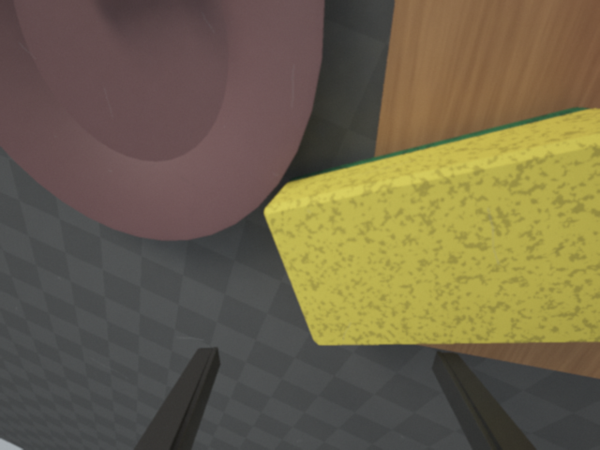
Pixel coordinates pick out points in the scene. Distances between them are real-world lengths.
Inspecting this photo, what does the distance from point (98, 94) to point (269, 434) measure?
272 millimetres

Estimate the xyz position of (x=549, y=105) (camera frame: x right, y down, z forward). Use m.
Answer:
(0.078, -0.037, 0.080)

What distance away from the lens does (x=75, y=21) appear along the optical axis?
0.10 metres

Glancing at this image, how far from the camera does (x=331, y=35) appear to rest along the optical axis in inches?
3.34

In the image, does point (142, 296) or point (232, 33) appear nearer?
point (232, 33)

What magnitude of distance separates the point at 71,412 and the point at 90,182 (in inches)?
14.59

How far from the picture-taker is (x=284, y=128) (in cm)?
8.8

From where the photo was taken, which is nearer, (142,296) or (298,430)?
(142,296)

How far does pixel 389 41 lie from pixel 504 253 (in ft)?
0.24

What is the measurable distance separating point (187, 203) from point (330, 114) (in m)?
0.07

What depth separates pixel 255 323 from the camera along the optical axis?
0.16 meters

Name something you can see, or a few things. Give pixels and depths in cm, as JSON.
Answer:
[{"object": "plate", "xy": [158, 105], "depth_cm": 10.5}, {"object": "sponge", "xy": [452, 238], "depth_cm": 7.2}]

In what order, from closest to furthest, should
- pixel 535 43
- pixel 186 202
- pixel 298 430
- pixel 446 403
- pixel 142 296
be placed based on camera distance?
1. pixel 535 43
2. pixel 186 202
3. pixel 446 403
4. pixel 142 296
5. pixel 298 430

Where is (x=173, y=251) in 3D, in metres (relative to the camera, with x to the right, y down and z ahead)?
(-0.073, 0.015, 0.148)

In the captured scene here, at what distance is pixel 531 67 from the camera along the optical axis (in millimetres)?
77

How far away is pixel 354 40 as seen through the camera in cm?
8.4

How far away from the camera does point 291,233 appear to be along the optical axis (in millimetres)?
83

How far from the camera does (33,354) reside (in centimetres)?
26.3
